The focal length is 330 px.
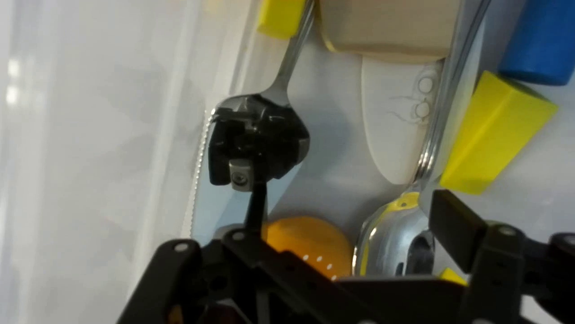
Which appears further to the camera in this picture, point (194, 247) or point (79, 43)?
point (79, 43)

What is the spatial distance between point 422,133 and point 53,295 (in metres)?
0.227

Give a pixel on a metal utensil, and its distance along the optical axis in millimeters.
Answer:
(292,54), 164 millimeters

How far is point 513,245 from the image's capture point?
10.7cm

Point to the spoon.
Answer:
(391, 243)

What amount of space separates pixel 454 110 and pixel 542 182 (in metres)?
0.095

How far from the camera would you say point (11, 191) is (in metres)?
0.168

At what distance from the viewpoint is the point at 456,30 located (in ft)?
0.531

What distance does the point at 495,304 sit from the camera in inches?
2.95

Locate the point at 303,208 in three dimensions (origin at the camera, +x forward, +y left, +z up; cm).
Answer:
(19.4, -0.8, -2.6)

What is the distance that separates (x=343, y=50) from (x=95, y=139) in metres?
0.132

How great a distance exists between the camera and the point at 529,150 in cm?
20.8

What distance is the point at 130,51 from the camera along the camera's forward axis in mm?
160

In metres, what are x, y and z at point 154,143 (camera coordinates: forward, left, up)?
(0.173, 0.071, 0.010)

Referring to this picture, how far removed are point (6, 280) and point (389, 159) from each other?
222 millimetres

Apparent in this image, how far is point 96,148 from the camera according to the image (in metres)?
0.169

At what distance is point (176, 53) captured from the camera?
164 millimetres

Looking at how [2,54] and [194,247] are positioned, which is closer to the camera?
[194,247]

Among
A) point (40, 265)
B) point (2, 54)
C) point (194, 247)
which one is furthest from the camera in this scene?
point (40, 265)
